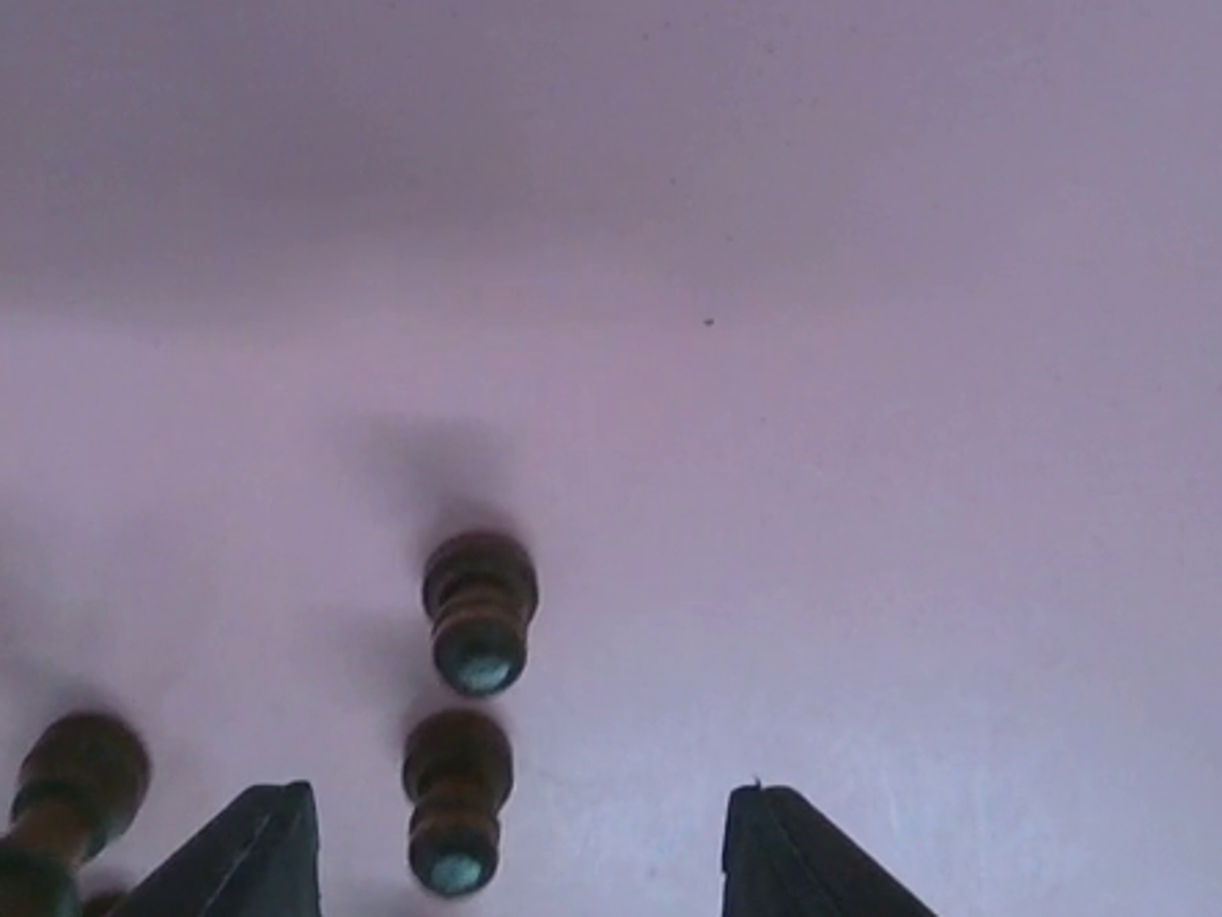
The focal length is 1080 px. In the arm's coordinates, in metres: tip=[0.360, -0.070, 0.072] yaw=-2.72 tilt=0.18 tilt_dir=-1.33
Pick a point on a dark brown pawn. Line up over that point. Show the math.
Dark brown pawn: at (457, 778)
Where the gripper would land: (515, 685)
Gap right in the image: about -0.007 m
Gap up in the image: about -0.020 m
Image right, in the arm's axes = (cos(yaw), sin(yaw)) = (cos(-2.72), sin(-2.72)) = (-0.912, -0.409)
Image up, in the arm's axes = (-sin(yaw), cos(yaw)) = (0.409, -0.912)
Move = gap right * image right + gap up * image up = -0.007 * (-0.912, -0.409) + (-0.020) * (0.409, -0.912) = (-0.002, 0.021) m
Target = tip + move = (0.360, -0.070) + (-0.002, 0.021) = (0.358, -0.049) m
Distance to move = sqrt((-0.002)^2 + 0.021^2) = 0.021 m
Already lined up (within 0.02 m)? 0.021 >= 0.02, so no
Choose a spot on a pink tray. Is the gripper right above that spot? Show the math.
Pink tray: at (852, 215)
Where the gripper would land: (515, 685)
Gap right in the image: about 0.044 m
Gap up in the image: about 0.054 m
Image right, in the arm's axes = (cos(yaw), sin(yaw)) = (cos(-2.72), sin(-2.72)) = (-0.912, -0.409)
Image up, in the arm's axes = (-sin(yaw), cos(yaw)) = (0.409, -0.912)
Move = gap right * image right + gap up * image up = 0.044 * (-0.912, -0.409) + 0.054 * (0.409, -0.912) = (-0.018, -0.067) m
Target = tip + move = (0.360, -0.070) + (-0.018, -0.067) = (0.342, -0.137) m
Distance to move = sqrt((-0.018)^2 + (-0.067)^2) = 0.069 m
Lined up (within 0.02 m)? 0.069 >= 0.02, so no
